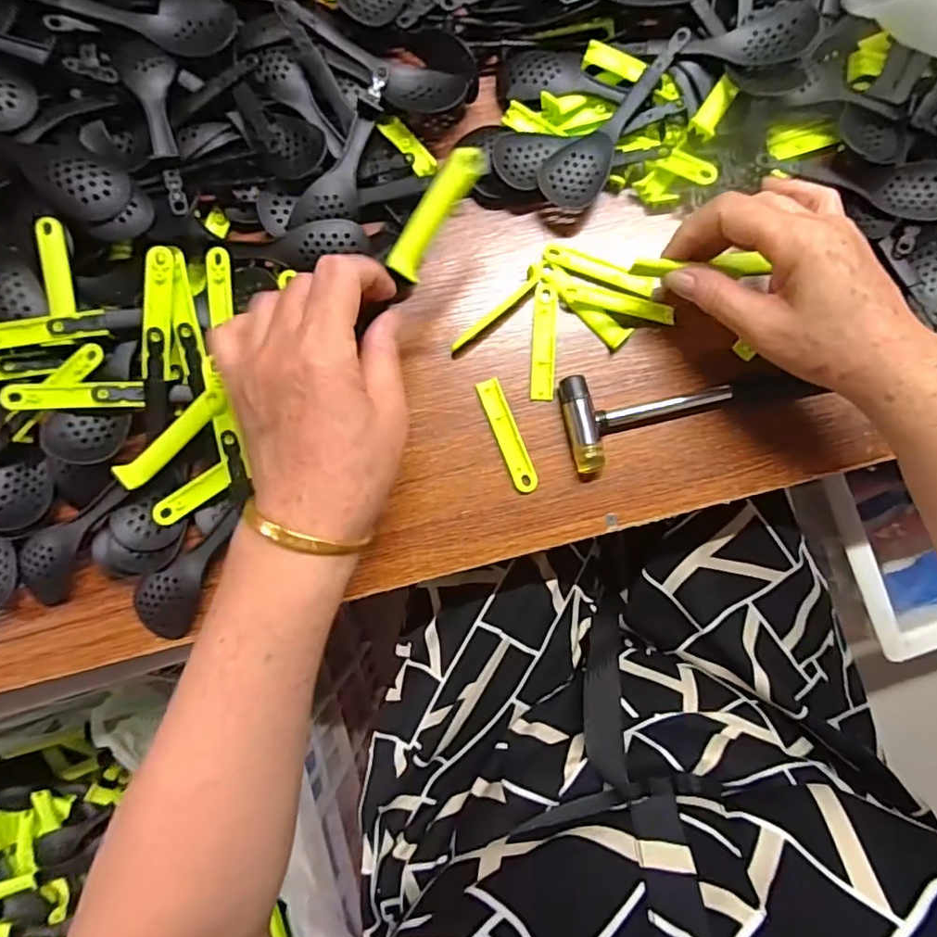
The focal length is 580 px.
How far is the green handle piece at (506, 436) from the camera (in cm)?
37.3
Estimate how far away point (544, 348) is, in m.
0.377
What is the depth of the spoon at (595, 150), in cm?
37.0
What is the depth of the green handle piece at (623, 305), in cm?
38.2
